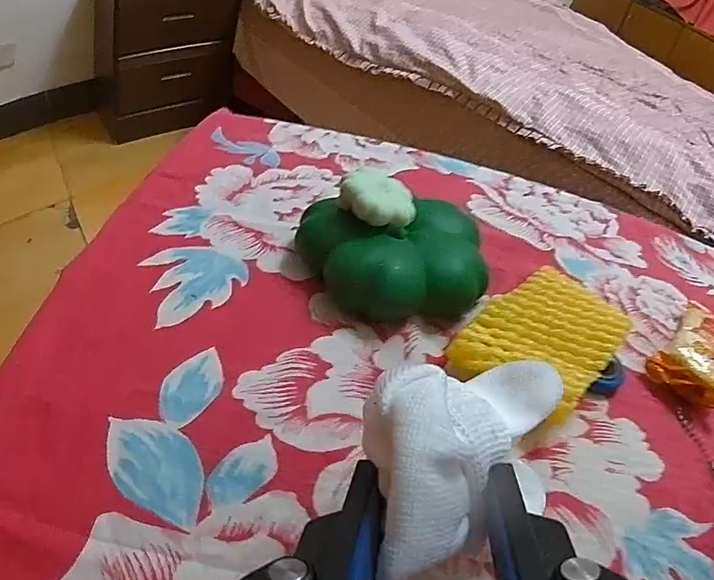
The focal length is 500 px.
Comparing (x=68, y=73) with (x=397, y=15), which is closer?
(x=397, y=15)

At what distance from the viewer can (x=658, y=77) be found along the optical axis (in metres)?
1.45

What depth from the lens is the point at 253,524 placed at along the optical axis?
148 millimetres

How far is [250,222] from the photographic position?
26.7 cm

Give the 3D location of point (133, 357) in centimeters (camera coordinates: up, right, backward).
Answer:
(-2.5, -9.2, -18.9)

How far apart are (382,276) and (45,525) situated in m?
0.17

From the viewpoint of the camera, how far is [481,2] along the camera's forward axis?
1.50 m

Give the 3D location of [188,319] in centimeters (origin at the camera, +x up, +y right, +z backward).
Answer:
(-1.1, -7.3, -20.8)

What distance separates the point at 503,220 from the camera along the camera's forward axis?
0.31 metres

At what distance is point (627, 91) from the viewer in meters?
1.11

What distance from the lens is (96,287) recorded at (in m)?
0.21

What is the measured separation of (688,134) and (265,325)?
1.14m

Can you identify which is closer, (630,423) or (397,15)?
(630,423)

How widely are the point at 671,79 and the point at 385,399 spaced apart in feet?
6.77

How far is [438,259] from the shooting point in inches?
8.89

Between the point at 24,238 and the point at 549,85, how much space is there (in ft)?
4.02

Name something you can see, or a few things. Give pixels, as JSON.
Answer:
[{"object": "white net sleeve", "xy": [448, 453]}]

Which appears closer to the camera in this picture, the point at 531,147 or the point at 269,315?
the point at 269,315
